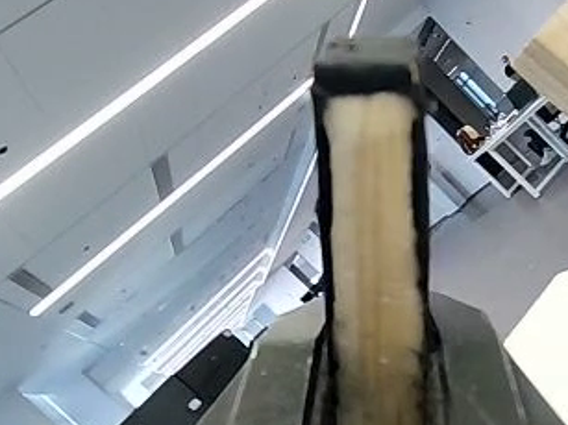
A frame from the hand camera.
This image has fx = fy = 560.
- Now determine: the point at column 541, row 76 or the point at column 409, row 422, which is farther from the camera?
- The point at column 541, row 76 is the more distant one.
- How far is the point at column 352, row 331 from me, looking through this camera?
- Close to 7.3 centimeters.
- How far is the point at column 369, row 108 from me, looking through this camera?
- About 6.6 centimeters.
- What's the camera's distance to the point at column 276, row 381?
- That's 7.1 centimeters.
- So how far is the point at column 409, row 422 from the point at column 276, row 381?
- Roughly 1.9 centimeters.
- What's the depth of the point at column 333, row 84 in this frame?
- Close to 6.7 centimeters.
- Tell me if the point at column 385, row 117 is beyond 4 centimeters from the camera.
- yes
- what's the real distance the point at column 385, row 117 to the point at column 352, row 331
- About 2.8 centimeters.
